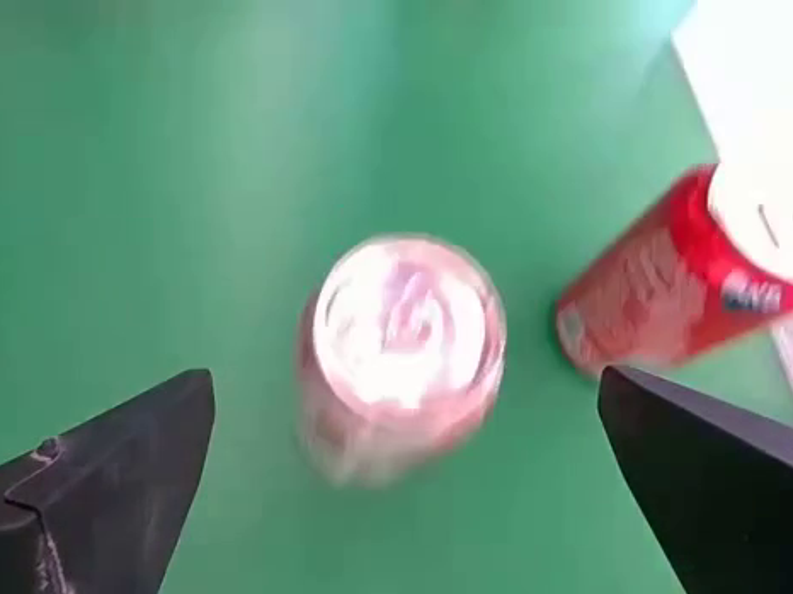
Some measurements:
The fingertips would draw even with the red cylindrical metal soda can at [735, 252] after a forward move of 9 centimetres.
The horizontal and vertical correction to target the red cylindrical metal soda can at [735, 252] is 12 centimetres right and 1 centimetre up.
